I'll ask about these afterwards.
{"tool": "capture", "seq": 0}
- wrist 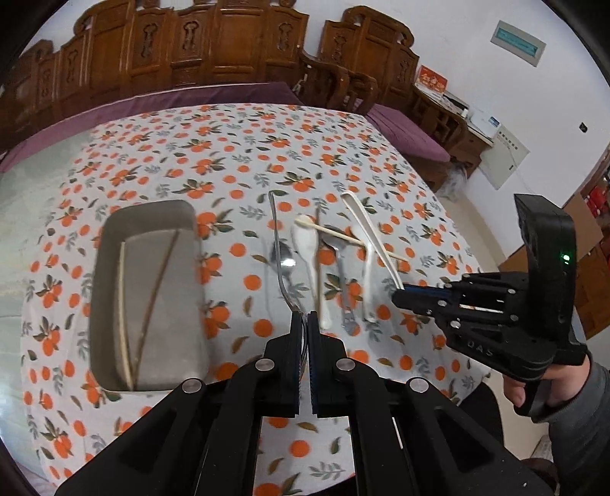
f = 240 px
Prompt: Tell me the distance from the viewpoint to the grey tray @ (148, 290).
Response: 0.229 m

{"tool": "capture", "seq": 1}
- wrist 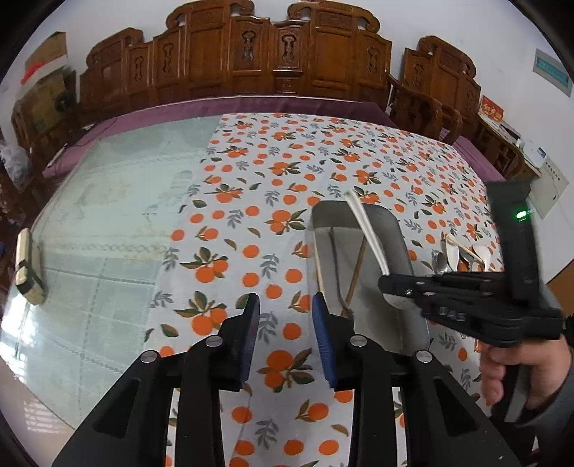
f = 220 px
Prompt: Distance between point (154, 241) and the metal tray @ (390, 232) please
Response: 0.355 m

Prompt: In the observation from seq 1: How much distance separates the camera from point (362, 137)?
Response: 0.527 m

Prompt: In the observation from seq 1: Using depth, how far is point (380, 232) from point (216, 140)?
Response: 0.418 m

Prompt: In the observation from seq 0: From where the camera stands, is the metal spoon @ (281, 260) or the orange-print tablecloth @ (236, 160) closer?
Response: the metal spoon

